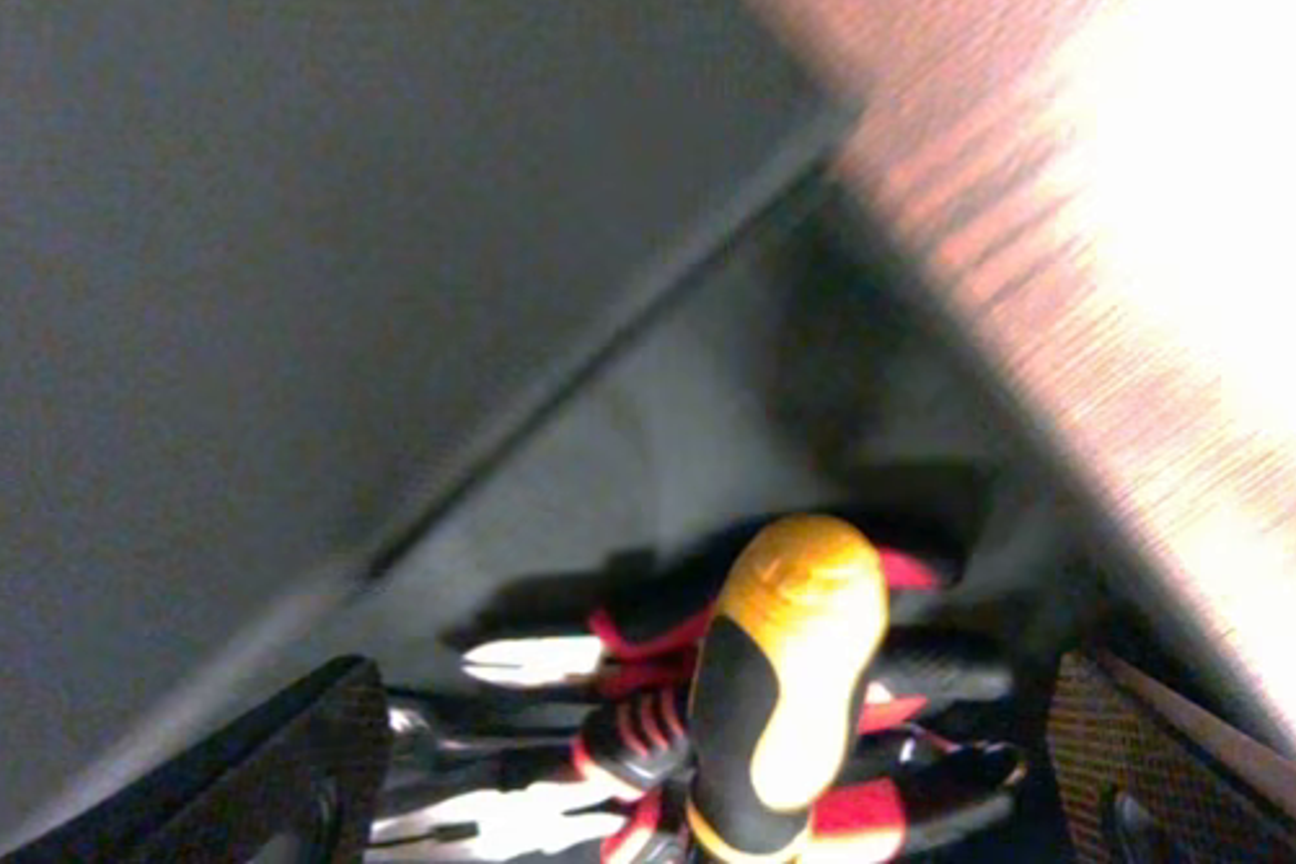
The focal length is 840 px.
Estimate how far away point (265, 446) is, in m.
0.09
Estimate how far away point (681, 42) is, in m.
0.08
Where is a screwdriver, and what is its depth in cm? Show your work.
Location: (795, 629)
Endpoints: (699, 667), (859, 712)
Size in pixels = √((859 - 699)² + (712 - 667)²) = 166 px
Real size ≈ 2.7 cm
Depth = focal length × real size / size in pixels = 840 × 2.7 / 166 = 13.7 cm
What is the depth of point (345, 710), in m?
0.09
